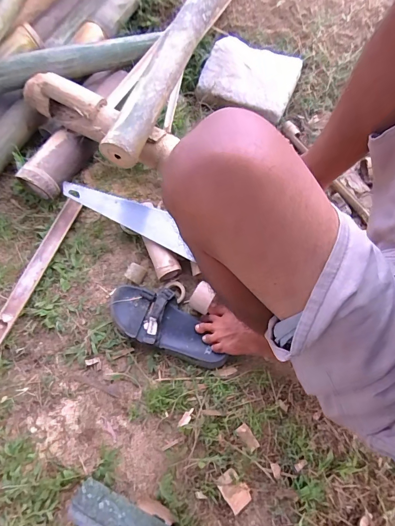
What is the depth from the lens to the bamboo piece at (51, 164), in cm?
85.7
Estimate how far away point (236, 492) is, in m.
0.592
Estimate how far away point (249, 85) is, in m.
0.891
